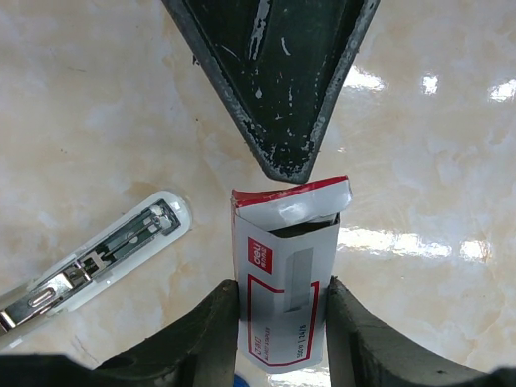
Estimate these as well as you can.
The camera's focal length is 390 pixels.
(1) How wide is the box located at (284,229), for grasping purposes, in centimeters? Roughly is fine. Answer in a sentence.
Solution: The box located at (284,229) is approximately 3 cm in width.
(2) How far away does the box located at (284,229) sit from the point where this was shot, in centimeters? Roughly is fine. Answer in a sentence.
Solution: The camera sees the box located at (284,229) at a depth of 12 cm.
